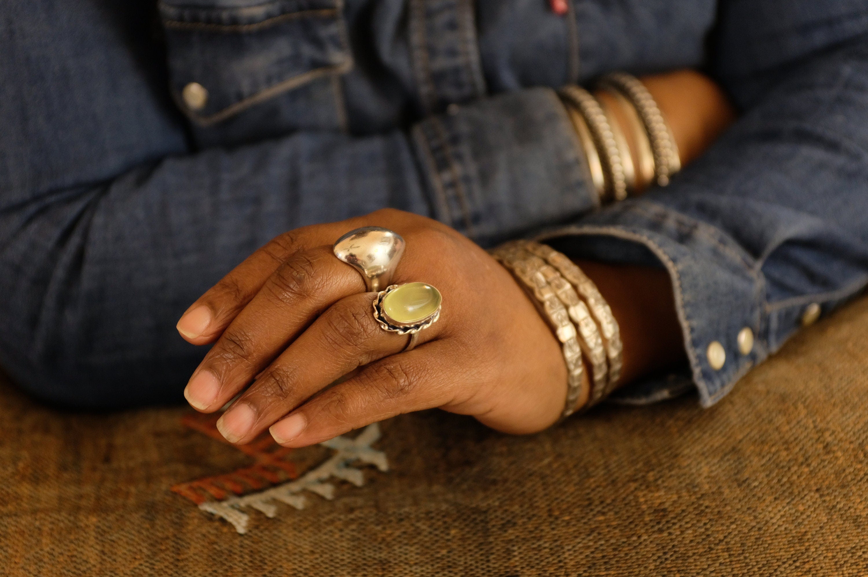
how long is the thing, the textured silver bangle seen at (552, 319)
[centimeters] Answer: 7.6 cm
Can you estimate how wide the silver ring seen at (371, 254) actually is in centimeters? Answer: 2.3 cm
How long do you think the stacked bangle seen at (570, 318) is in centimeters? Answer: 7.6 cm
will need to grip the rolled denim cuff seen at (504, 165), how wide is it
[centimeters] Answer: 8.9 cm
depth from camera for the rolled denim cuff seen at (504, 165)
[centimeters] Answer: 45.0 cm
